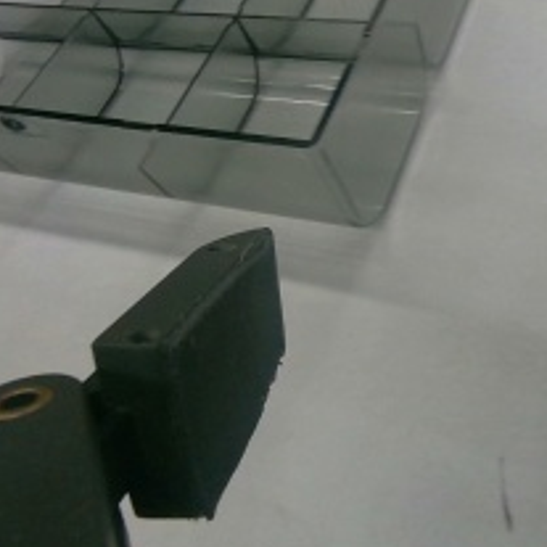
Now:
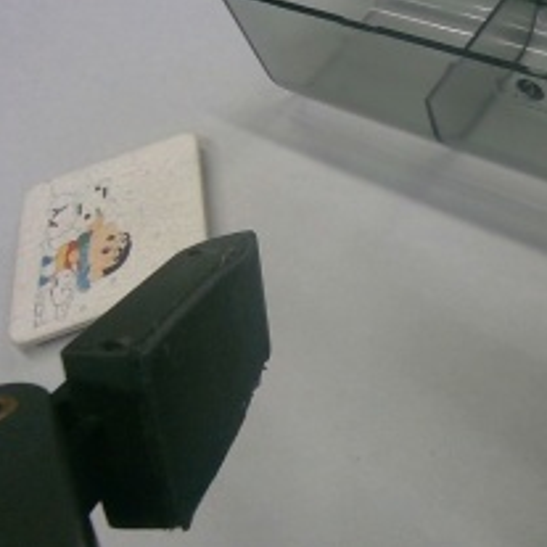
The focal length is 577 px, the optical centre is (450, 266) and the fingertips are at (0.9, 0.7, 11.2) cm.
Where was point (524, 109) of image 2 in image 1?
[24, 139]
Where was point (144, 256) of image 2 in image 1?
out of view
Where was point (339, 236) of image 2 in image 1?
out of view
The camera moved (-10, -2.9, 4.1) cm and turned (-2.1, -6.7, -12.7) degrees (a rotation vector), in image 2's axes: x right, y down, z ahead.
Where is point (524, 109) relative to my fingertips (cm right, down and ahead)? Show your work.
Same point in image 1: (24, 139)
Lens distortion: small
Corrected for the turn = (24, 139) rotated by (2.1, 6.7, 12.7) degrees = (153, 48)
Disparity in x = 153 - 524 = -371 px
Pixels from centre = 153 - 450 = -297 px
Depth = (focal length * move right - pixels from centre * move ahead) / disparity = (577 * (-10) - (-297) * 4.1) / (-371) = (-5770 - (-1217.7)) / (-371) = -4552.3 / (-371) = 12.3 cm
Right of the camera = (x - centre x) * depth / focal length = (524 - 450) * 12.3 / 577 = 1.6 cm
Down from the camera = (y - centre y) * depth / focal length = (109 - 266) * 12.3 / 577 = -3.3 cm
Offset = (right, down, depth) - fingertips = (1.6, -3.3, 12.3) - (0.9, 0.7, 11.2) = (0.7, -4.0, 1.1) cm
Would closing now pinch that exact spot? no
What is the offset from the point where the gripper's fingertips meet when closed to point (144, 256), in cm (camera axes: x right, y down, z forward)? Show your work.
Same point in image 1: out of view, so can't triangulate
Depth by eye ≈ 15.7 cm
Right of the camera = (x - centre x) * depth / focal length = (144 - 450) * 15.7 / 577 = -8.3 cm
Down from the camera = (y - centre y) * depth / focal length = (256 - 266) * 15.7 / 577 = -0.3 cm
Offset = (right, down, depth) - fingertips = (-8.3, -0.3, 15.7) - (0.9, 0.7, 11.2) = (-9.2, -1.0, 4.5) cm
Would closing now pinch that exact spot? no
